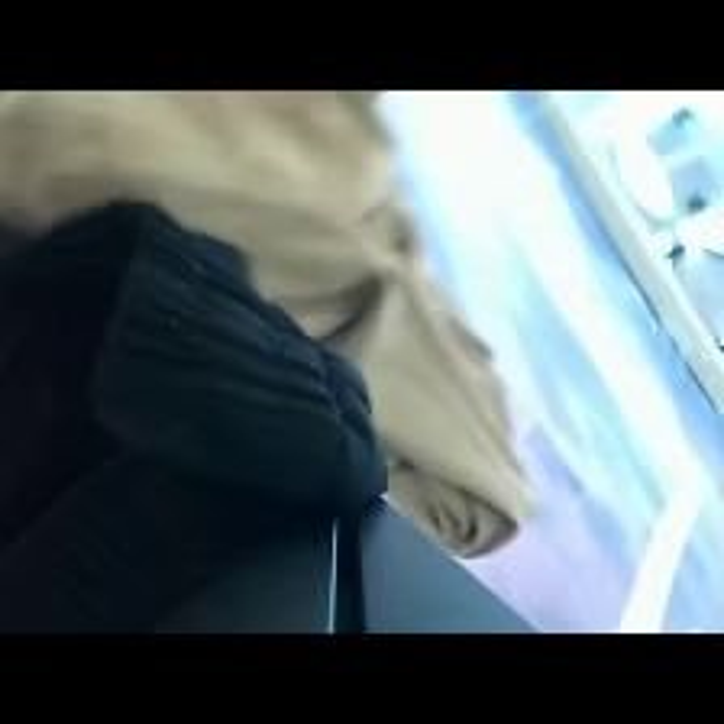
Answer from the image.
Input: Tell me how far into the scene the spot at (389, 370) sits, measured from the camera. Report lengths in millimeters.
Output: 497 millimeters
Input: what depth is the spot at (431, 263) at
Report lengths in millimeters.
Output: 637 millimeters
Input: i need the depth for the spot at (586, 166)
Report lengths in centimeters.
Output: 87.0 centimeters
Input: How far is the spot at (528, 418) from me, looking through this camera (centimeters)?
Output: 65.1 centimeters
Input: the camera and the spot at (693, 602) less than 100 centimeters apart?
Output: Yep
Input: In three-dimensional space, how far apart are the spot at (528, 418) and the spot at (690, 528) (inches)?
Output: 8.9 inches
